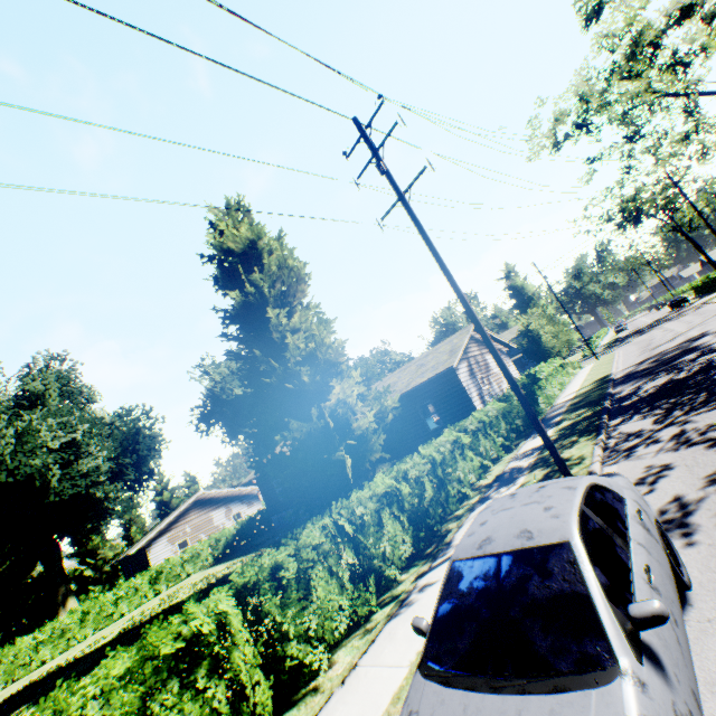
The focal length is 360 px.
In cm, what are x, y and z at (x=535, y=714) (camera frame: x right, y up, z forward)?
(113, -226, 227)

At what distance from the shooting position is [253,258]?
21.5m

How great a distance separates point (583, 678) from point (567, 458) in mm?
9268

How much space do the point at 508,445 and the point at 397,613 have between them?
11.1 m

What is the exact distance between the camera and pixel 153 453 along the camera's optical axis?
38094 mm

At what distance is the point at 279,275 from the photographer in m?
21.2

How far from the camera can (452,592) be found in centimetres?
351

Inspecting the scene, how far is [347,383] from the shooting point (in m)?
19.5

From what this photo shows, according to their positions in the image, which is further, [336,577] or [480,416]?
[480,416]

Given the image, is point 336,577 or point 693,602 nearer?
point 693,602

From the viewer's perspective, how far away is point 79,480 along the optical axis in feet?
89.1

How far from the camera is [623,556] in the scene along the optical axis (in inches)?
128

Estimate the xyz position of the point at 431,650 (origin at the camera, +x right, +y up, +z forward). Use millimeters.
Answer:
(657, -2622, 3209)

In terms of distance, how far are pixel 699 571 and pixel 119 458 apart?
41525mm

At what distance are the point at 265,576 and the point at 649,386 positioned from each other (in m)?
16.1

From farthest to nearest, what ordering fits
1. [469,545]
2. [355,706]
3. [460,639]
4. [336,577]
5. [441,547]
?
[441,547], [336,577], [355,706], [469,545], [460,639]

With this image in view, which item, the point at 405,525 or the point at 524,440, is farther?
the point at 524,440

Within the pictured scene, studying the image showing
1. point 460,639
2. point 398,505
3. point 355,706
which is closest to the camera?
point 460,639

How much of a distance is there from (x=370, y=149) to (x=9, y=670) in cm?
3112

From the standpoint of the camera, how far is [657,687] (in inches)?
87.5

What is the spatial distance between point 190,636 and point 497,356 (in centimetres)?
828

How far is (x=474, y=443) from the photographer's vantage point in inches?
555

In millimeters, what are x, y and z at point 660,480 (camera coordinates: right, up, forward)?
(5709, -2311, 6754)
